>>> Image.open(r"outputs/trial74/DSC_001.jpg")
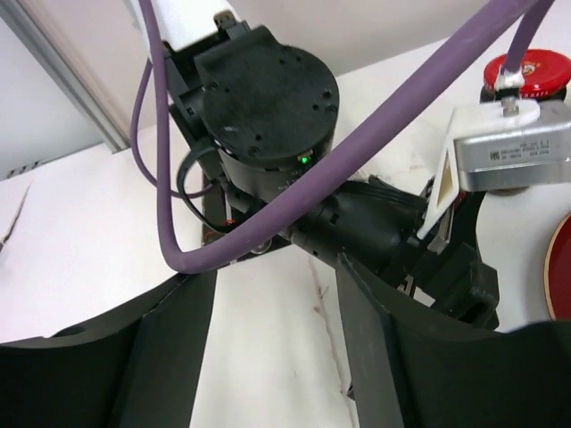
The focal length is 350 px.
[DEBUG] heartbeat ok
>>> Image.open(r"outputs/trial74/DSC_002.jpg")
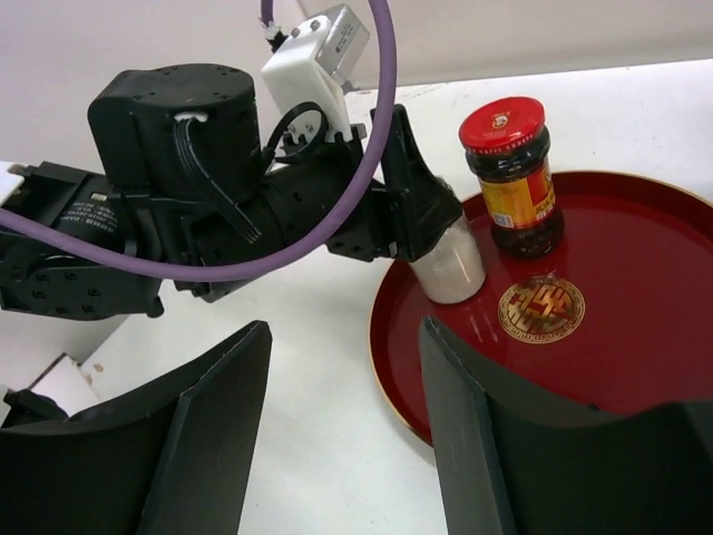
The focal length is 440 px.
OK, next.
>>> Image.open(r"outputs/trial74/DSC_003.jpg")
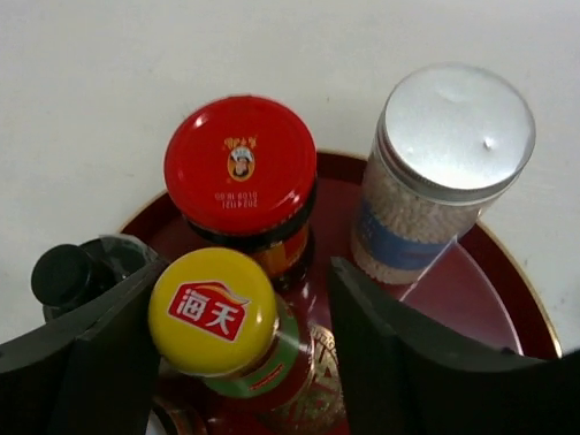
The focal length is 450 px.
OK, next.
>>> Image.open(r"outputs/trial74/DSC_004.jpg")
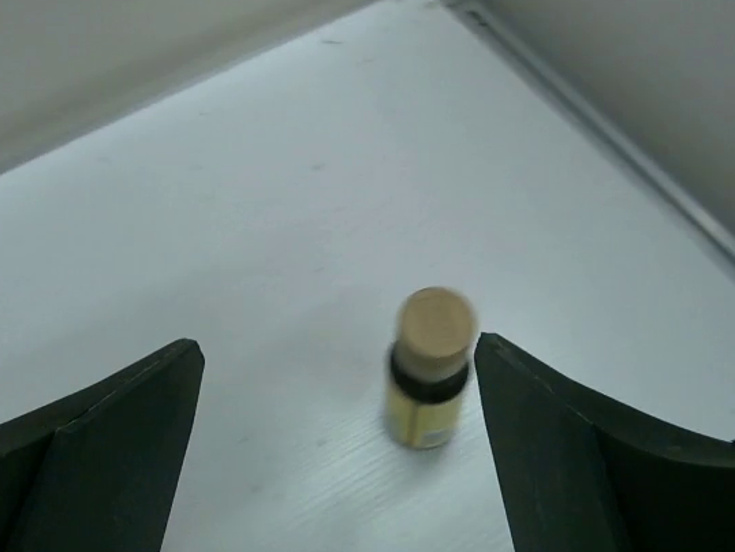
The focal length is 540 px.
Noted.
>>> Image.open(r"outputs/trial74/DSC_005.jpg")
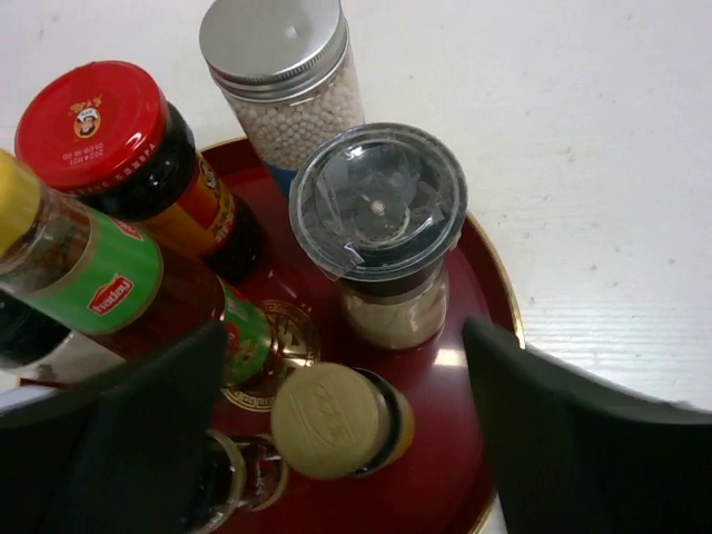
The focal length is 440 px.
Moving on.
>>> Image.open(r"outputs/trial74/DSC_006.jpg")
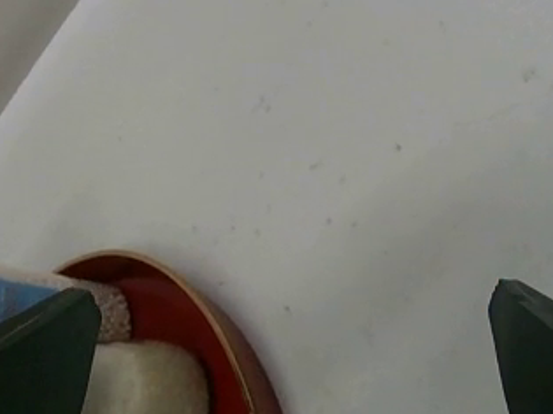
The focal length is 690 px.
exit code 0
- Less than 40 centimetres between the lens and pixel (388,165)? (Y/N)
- Y
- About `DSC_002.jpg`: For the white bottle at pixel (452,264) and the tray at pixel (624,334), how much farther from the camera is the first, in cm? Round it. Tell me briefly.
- About 6 centimetres.
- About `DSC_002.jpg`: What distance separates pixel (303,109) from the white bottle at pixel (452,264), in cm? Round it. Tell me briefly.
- About 19 centimetres.
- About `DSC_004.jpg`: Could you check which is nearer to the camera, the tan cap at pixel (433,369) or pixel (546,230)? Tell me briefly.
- The tan cap at pixel (433,369), by the look of it.
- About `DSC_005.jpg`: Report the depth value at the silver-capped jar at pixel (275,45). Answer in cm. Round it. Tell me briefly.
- 16 centimetres from the camera.
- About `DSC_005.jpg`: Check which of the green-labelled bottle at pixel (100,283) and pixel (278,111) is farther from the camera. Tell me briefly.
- Pixel (278,111) is deeper.
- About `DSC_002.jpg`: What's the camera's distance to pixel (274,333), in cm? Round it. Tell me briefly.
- Approximately 51 centimetres.
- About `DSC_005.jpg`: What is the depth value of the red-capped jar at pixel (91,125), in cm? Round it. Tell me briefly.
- It's roughly 18 centimetres from the lens.
